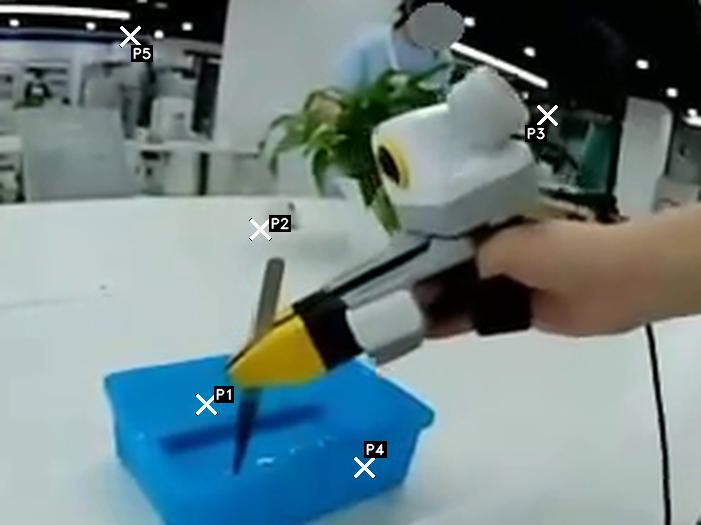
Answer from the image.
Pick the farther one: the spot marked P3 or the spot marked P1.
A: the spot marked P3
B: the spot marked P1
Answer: A
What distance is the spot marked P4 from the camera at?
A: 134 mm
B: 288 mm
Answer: B
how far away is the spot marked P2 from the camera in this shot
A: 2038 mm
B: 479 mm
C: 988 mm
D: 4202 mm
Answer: C
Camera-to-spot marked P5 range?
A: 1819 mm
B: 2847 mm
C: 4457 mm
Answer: C
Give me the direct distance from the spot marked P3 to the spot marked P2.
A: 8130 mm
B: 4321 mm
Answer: B
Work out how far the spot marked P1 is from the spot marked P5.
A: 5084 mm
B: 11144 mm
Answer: A
